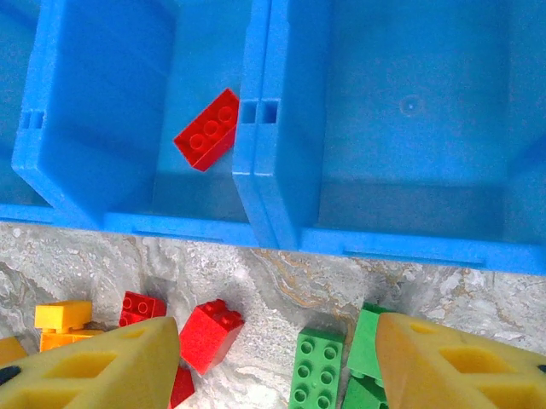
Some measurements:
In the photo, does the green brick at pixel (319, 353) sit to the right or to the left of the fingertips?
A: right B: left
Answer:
A: right
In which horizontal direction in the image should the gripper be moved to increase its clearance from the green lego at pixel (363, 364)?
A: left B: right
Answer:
A: left
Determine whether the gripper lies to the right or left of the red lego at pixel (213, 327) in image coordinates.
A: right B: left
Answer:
A: right
